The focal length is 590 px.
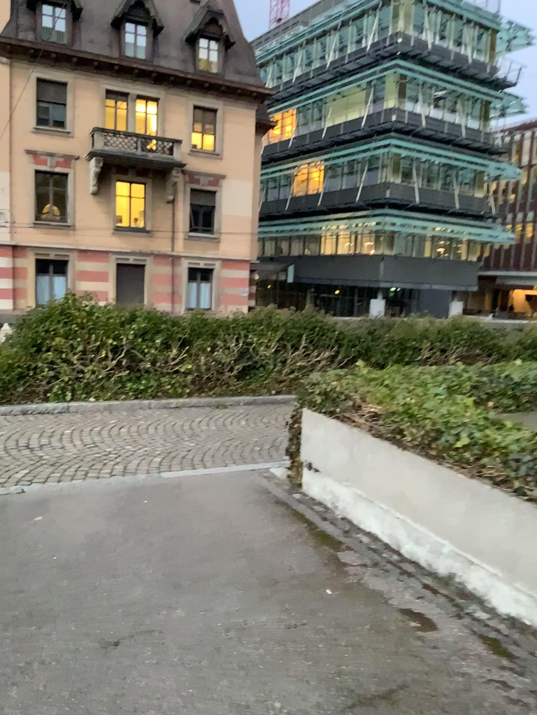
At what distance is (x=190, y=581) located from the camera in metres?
3.18

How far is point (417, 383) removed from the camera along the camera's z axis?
4.25m

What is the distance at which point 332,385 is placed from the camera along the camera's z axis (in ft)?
14.5

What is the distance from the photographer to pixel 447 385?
422 centimetres

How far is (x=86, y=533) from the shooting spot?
374 centimetres

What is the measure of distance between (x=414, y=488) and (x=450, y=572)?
0.49 m

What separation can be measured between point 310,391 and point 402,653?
86.8 inches

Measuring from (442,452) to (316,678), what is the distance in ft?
4.78

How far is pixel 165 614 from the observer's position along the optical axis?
2.83 m

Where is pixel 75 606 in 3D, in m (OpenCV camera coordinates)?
(-0.93, 1.25, 2.88)

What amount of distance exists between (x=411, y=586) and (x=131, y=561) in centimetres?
156

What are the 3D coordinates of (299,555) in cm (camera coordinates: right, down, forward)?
(19, 124, 356)

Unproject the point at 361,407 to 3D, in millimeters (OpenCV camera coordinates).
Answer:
(639, 398, 4062)

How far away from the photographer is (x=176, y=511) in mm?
4188

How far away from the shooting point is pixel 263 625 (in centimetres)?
276

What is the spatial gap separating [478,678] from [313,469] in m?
2.18

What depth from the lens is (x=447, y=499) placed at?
3221mm
